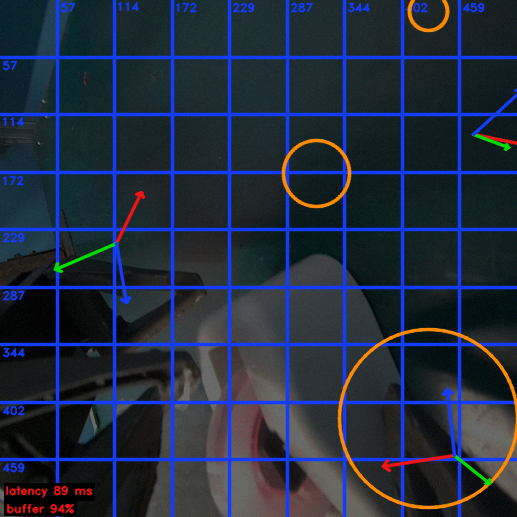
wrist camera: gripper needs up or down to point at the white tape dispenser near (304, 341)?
up
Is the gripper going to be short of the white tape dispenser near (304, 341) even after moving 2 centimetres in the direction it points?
no
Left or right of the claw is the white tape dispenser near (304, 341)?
right
